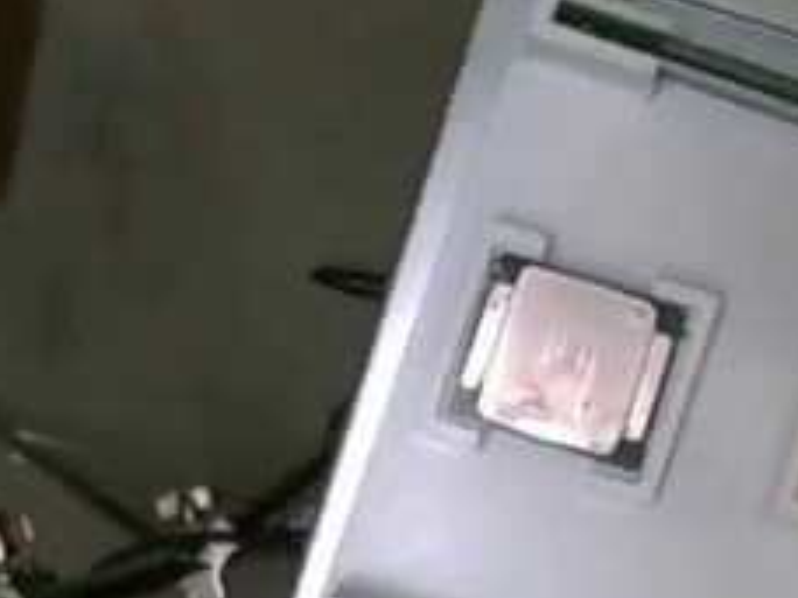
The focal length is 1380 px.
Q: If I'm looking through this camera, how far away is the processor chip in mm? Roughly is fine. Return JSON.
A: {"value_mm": 355}
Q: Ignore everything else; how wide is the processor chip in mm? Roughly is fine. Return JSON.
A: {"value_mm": 51}
